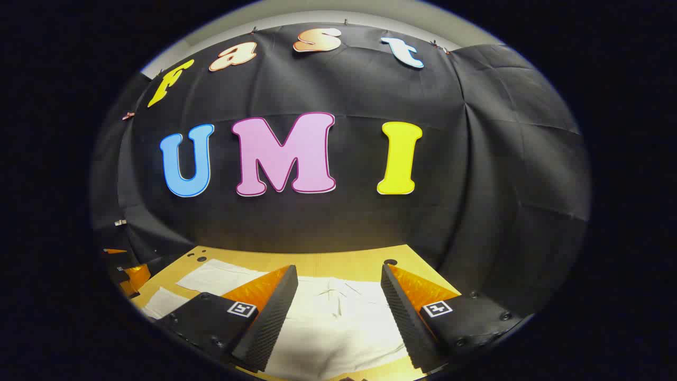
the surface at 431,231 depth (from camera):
75.7 centimetres
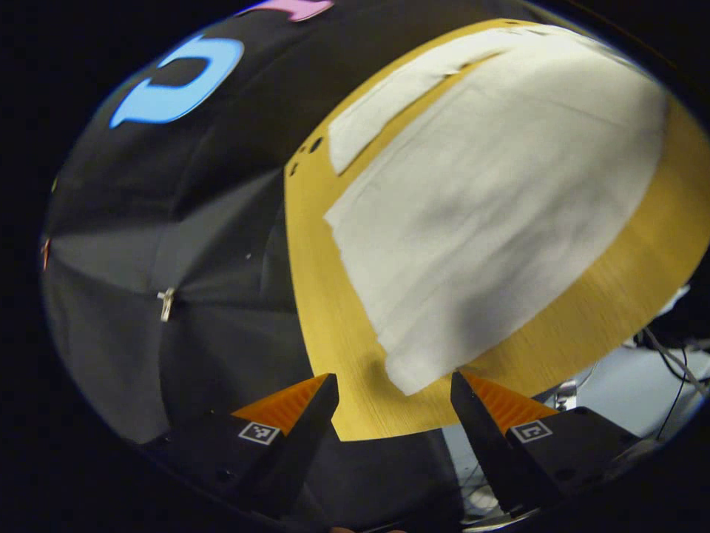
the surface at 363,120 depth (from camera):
38.4 centimetres
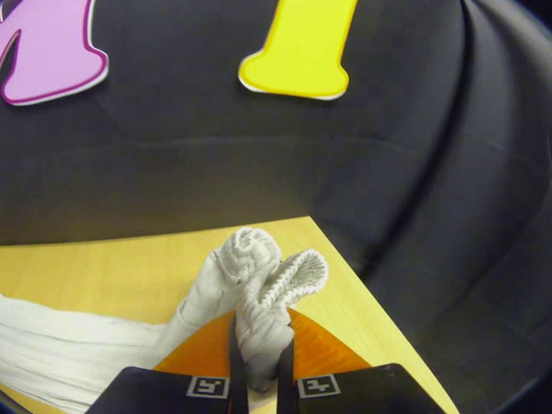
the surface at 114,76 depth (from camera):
24.0 centimetres
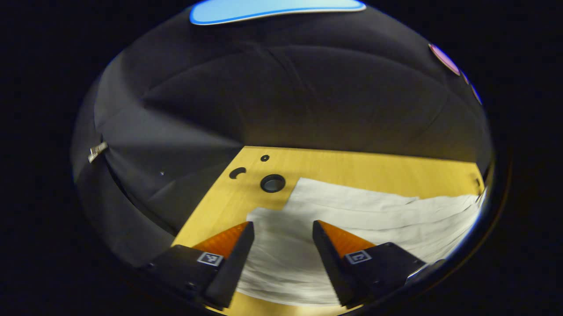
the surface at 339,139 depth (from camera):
30.0 centimetres
